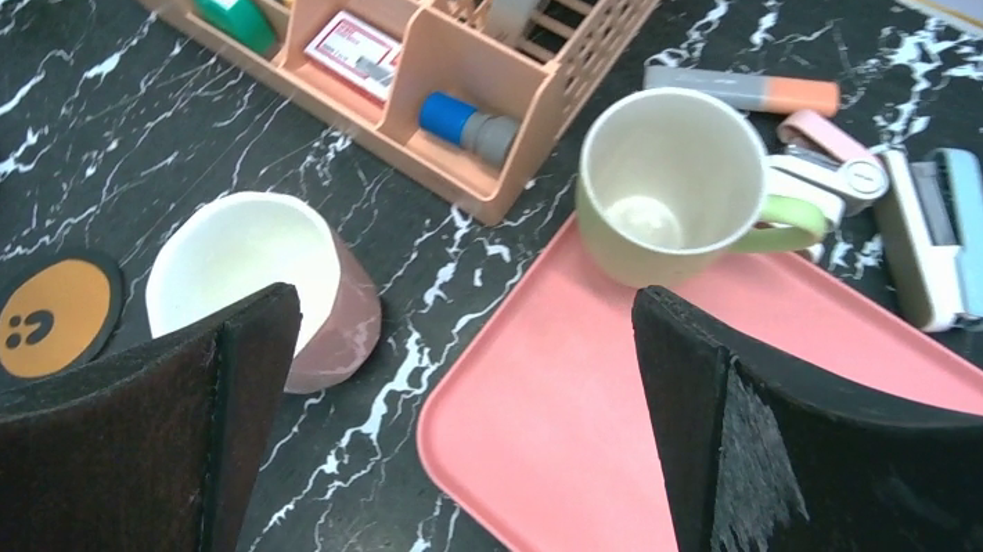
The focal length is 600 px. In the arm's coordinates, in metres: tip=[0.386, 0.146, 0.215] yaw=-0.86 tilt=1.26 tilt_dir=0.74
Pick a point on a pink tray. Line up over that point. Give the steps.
Pink tray: at (535, 428)
Going straight down, the gripper lands at: (505, 392)
Error right in the image ≈ 0.015 m
Error up in the image ≈ -0.019 m
Image right, in the arm's axes = (cos(yaw), sin(yaw)) = (cos(-0.86), sin(-0.86)) = (0.652, -0.758)
Image up, in the arm's axes = (-sin(yaw), cos(yaw)) = (0.758, 0.652)
Move = error right × image right + error up × image up = 0.015 × (0.652, -0.758) + (-0.019) × (0.758, 0.652) = (-0.005, -0.024) m
New position = tip + move = (0.386, 0.146) + (-0.005, -0.024) = (0.381, 0.122) m
Length of the move = √((-0.005)² + (-0.024)²) = 0.025 m
Lined up to begin with (within 0.02 m)? 0.025 ≥ 0.02, so no
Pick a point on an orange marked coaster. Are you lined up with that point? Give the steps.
Orange marked coaster: at (58, 306)
Going straight down, the gripper lands at: (505, 392)
Error right in the image ≈ -0.277 m
Error up in the image ≈ 0.055 m
Image right, in the arm's axes = (cos(yaw), sin(yaw)) = (cos(-0.86), sin(-0.86)) = (0.652, -0.758)
Image up, in the arm's axes = (-sin(yaw), cos(yaw)) = (0.758, 0.652)
Move = error right × image right + error up × image up = -0.277 × (0.652, -0.758) + 0.055 × (0.758, 0.652) = (-0.139, 0.246) m
New position = tip + move = (0.386, 0.146) + (-0.139, 0.246) = (0.247, 0.392) m
Length of the move = √((-0.139)² + 0.246²) = 0.283 m
Lined up (within 0.02 m)? 0.283 ≥ 0.02, so no
